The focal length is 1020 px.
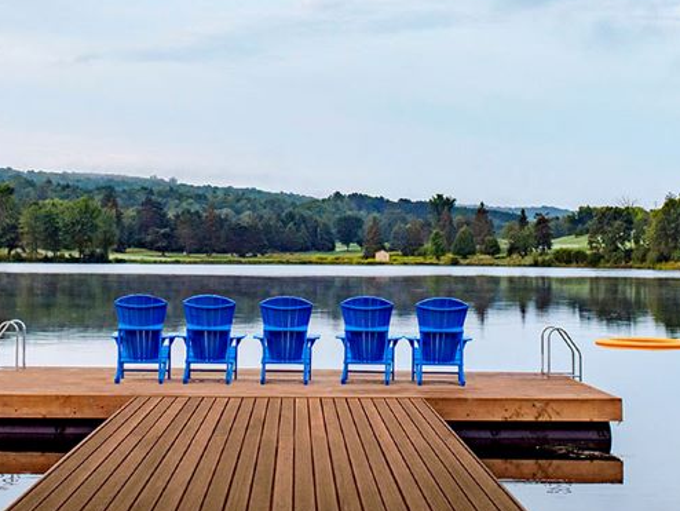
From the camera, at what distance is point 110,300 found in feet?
105

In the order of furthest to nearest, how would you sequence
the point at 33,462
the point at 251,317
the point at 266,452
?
the point at 251,317
the point at 33,462
the point at 266,452

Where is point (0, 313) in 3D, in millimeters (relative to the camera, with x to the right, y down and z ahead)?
(-8833, 1512, 26370)

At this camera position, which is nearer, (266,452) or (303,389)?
(266,452)

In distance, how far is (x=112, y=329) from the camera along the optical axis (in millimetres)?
22401

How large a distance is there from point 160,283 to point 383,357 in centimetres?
3637

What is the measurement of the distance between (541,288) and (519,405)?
37.6m

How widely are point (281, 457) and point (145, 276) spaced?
51559 mm

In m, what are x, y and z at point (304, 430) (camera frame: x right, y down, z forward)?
(-0.26, 1.30, 7.66)

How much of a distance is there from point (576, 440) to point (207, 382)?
364 cm

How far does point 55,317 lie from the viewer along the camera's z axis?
25.3m

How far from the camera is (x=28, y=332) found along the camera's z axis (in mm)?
21198

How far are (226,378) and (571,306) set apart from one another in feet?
79.0

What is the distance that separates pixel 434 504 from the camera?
5451 mm

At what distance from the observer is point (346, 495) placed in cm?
560

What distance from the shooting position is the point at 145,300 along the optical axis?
978 cm

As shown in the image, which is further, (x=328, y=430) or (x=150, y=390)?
(x=150, y=390)

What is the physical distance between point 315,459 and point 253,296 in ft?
90.0

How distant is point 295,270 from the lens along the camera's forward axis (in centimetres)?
7448

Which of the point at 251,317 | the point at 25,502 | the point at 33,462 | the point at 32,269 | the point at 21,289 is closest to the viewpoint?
the point at 25,502

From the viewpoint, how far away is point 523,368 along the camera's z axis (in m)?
17.0

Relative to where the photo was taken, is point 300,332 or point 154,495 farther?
point 300,332

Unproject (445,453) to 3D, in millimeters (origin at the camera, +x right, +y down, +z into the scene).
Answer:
(692, 1306, 6867)
